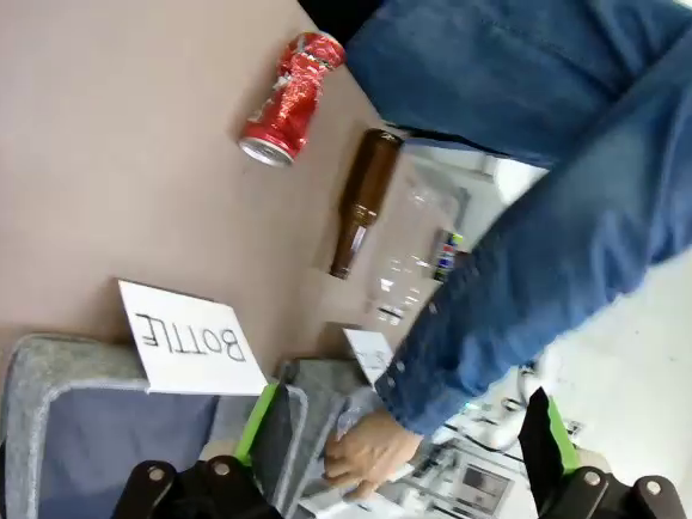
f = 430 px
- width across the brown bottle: 5.2 cm
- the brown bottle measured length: 19.5 cm
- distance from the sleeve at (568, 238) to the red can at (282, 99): 27.7 cm
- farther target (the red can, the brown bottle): The brown bottle
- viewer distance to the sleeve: 34.2 cm
